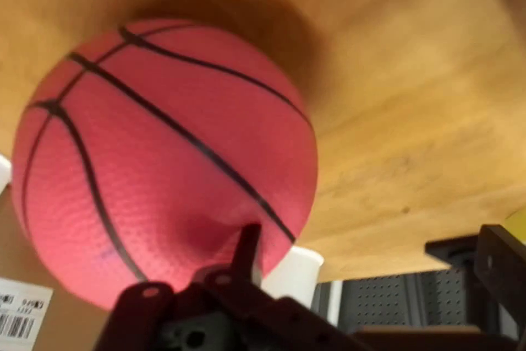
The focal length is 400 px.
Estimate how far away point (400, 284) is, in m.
1.037
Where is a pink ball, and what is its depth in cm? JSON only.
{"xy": [166, 146], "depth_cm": 13.2}
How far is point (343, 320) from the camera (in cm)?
119.8
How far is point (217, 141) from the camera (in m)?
0.137
